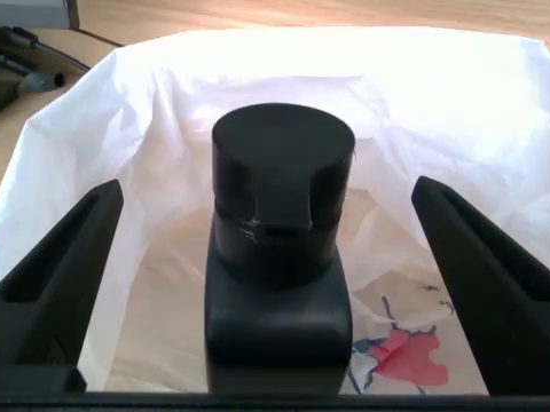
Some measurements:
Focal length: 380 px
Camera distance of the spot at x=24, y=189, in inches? 4.8 in or so.
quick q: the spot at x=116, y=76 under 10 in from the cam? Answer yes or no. yes
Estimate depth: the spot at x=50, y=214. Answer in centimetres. Maybe 12.9 cm.
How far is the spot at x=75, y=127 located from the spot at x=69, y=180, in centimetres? roughly 2.1 cm
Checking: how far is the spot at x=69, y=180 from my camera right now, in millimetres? Estimated at 140 mm.
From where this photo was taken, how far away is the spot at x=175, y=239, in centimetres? 24.3 cm.
